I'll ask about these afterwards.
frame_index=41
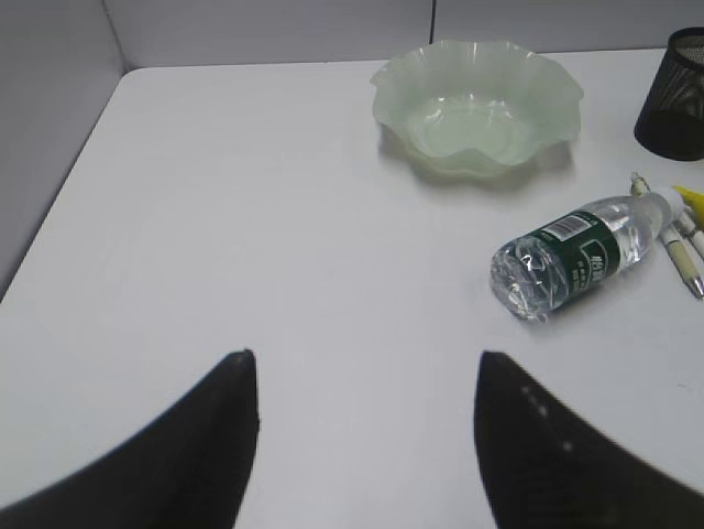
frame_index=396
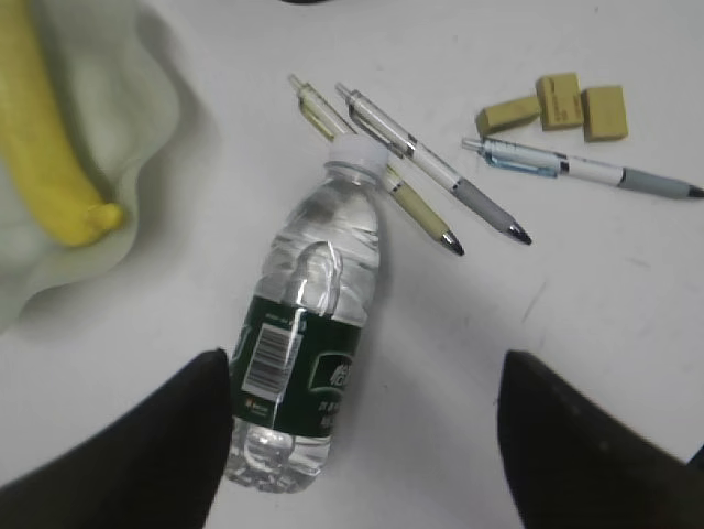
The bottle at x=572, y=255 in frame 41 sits 394 millimeters from the camera.
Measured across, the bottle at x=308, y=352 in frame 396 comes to 56 millimeters.
